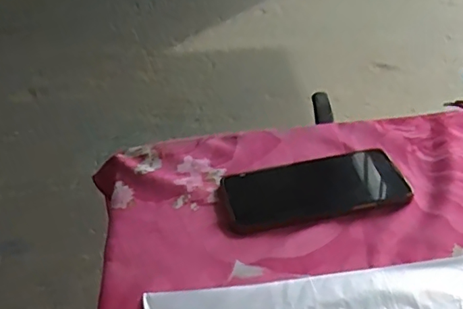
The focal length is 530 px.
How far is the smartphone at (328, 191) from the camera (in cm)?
49.5
